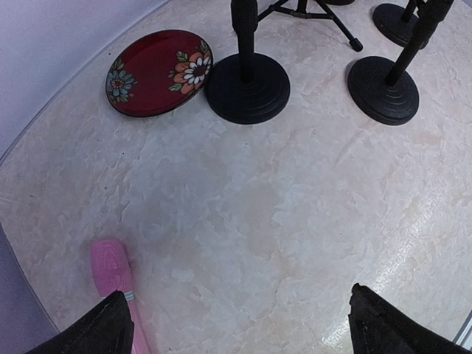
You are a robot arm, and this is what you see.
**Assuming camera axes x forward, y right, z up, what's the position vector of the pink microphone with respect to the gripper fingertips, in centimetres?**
(14.7, -13.3, -4.2)

